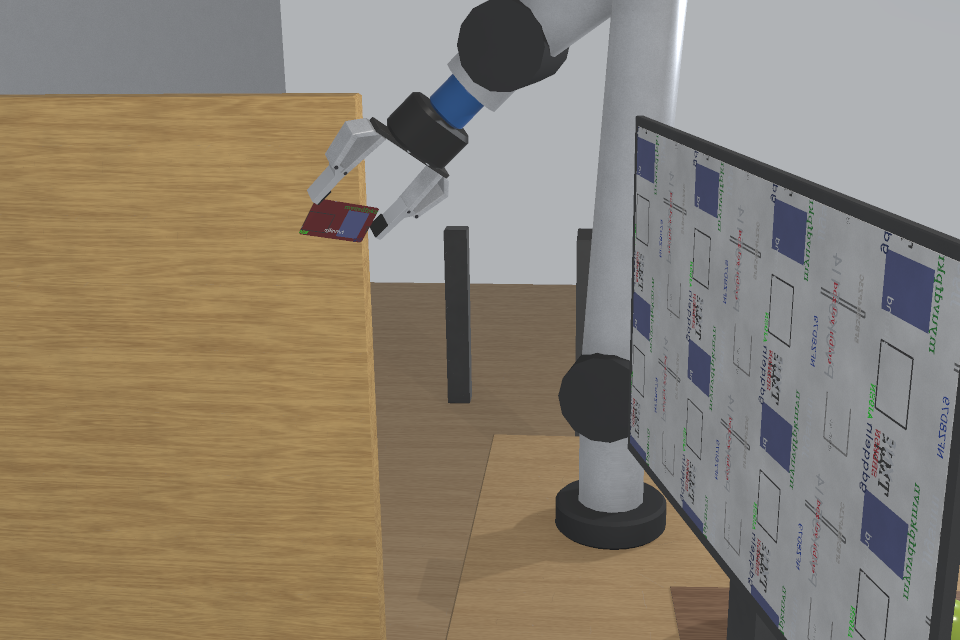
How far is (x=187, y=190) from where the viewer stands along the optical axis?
1.82 metres

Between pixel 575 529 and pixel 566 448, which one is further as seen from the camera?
pixel 566 448

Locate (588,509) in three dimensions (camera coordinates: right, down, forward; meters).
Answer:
(0.125, 0.218, 1.342)

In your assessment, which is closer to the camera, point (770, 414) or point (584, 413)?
point (770, 414)

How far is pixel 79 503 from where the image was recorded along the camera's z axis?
2.01m

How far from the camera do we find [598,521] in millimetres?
1314

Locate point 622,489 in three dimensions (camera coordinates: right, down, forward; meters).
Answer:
(0.162, 0.193, 1.326)

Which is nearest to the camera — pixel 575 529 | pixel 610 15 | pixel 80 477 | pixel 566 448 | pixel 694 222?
pixel 694 222

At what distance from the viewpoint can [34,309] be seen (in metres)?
1.91

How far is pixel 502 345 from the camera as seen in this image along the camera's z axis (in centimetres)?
482.3

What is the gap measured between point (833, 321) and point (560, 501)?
65.1 cm

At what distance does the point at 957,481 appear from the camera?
2.090 ft

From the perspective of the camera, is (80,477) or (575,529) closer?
(575,529)

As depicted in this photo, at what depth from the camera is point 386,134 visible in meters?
1.30

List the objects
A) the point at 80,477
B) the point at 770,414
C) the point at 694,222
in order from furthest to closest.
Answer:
the point at 80,477 → the point at 694,222 → the point at 770,414

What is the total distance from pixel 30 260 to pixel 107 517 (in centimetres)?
46.2

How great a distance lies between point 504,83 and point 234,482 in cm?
98.3

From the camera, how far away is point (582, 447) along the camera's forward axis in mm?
1336

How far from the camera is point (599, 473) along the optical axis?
132.3 centimetres

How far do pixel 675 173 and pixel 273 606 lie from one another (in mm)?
1291

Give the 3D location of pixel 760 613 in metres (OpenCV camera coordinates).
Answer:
(0.220, 0.231, 0.916)

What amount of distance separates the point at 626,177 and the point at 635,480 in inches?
13.88

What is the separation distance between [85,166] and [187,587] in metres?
0.74
